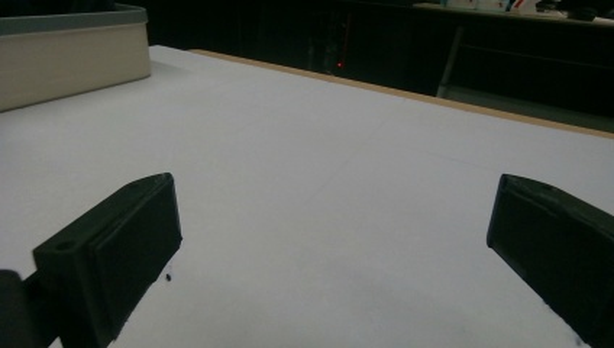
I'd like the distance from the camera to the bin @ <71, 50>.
About 0.359 meters.
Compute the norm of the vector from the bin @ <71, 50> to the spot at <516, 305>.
About 0.479 meters.
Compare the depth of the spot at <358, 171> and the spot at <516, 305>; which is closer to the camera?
The spot at <516, 305>.
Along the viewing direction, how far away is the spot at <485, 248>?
About 0.203 meters.
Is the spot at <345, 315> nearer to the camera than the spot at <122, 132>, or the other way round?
The spot at <345, 315>.
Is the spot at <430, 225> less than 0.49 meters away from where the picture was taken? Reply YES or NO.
YES.
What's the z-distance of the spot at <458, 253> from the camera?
About 0.198 meters.
